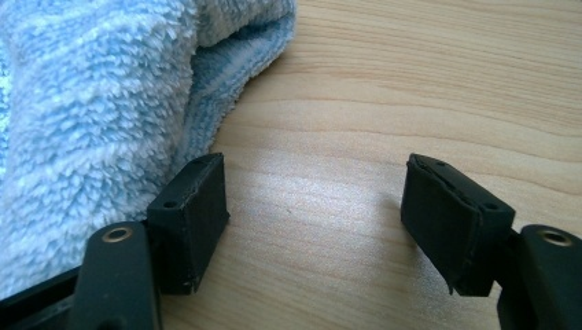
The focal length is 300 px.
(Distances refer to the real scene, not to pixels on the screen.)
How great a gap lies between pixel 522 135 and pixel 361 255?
0.087 metres

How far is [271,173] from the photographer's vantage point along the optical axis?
114 mm

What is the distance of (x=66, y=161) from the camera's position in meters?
0.074

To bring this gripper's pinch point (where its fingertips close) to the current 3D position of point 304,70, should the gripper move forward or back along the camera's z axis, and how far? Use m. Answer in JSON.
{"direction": "forward", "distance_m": 0.027}

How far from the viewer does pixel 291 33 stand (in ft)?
0.413

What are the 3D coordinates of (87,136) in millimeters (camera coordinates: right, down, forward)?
(-52, -7, 75)

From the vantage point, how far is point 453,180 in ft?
0.245

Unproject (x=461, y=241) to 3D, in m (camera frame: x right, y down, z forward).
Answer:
(0.039, 0.017, 0.067)

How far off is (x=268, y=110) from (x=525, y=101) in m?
0.114

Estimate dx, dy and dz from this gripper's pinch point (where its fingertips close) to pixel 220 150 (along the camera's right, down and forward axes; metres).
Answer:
(-0.037, -0.012, 0.006)

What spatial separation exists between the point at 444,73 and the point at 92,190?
146mm

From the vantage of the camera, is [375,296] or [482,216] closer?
[482,216]

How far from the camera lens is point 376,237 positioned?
10.2 centimetres

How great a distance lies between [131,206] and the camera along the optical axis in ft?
0.234

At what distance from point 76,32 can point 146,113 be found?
30mm

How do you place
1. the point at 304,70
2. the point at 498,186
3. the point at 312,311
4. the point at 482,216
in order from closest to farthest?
the point at 482,216
the point at 312,311
the point at 498,186
the point at 304,70

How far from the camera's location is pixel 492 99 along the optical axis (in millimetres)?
132

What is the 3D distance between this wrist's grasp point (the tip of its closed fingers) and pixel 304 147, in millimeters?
15

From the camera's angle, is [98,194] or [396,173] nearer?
[98,194]

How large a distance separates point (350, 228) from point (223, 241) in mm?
44

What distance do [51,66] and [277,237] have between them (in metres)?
0.082

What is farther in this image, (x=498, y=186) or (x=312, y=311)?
(x=498, y=186)

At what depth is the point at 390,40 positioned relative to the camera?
150 mm

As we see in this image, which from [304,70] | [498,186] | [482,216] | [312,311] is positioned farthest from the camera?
[304,70]

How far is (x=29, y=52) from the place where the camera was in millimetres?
83

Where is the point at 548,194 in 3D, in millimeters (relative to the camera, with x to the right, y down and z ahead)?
(96, 11, 110)

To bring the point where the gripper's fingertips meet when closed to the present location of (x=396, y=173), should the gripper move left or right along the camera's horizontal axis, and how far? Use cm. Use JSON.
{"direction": "right", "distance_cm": 3.2}
